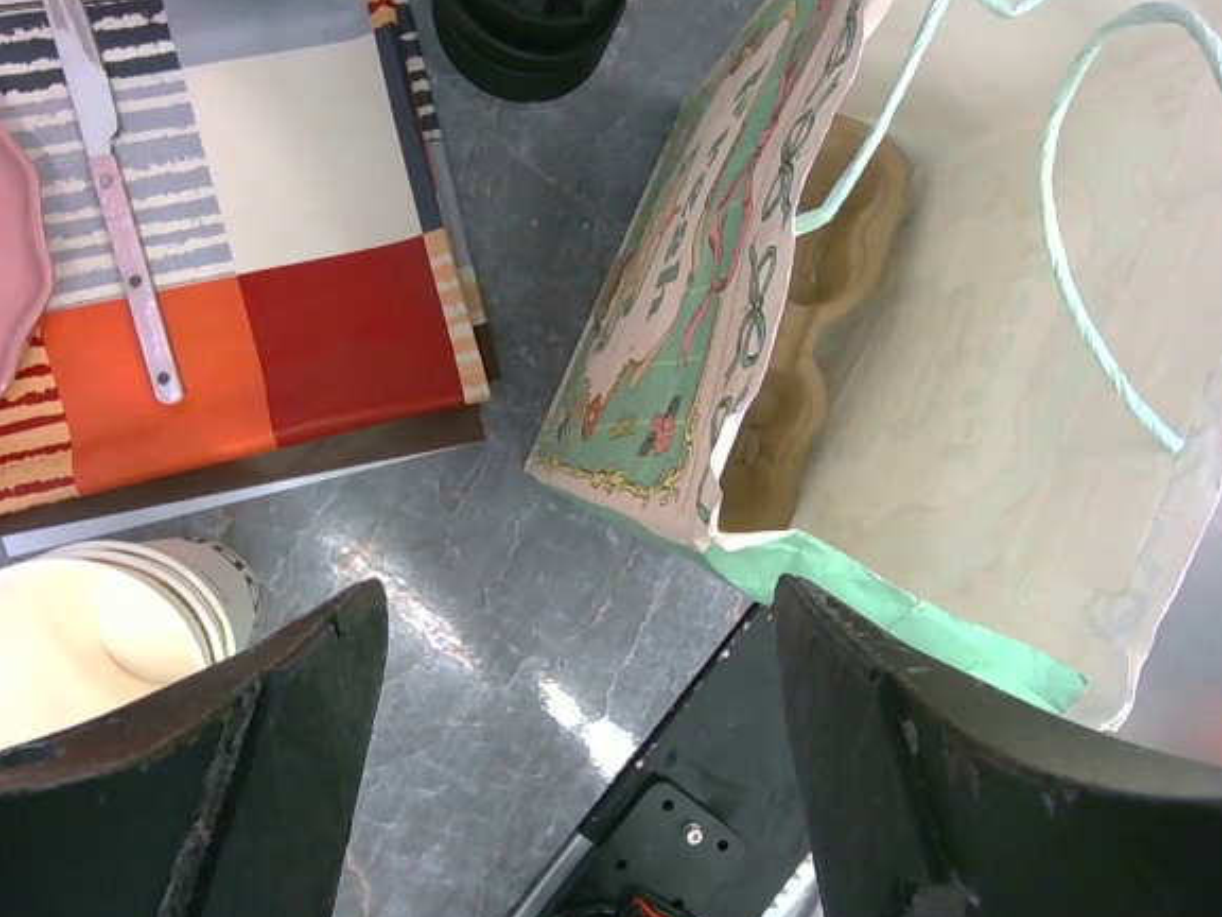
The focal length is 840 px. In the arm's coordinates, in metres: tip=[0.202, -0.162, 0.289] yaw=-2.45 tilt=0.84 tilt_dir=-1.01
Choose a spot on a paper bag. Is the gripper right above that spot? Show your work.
Paper bag: pixel (979, 495)
Spot straight below the gripper: (505, 501)
Error right in the image ≈ 0.144 m
Error up in the image ≈ 0.009 m
Image right, in the arm's axes = (cos(yaw), sin(yaw)) = (cos(-2.45), sin(-2.45)) = (-0.770, -0.638)
Image up, in the arm's axes = (-sin(yaw), cos(yaw)) = (0.638, -0.770)
Move = error right * image right + error up * image up = 0.144 * (-0.770, -0.638) + 0.009 * (0.638, -0.770) = (-0.105, -0.099) m
Goal = tip + move = (0.202, -0.162) + (-0.105, -0.099) = (0.097, -0.261) m
Length of the move = sqrt((-0.105)^2 + (-0.099)^2) = 0.144 m
Lined up (within 0.02 m)? 0.144 >= 0.02, so no
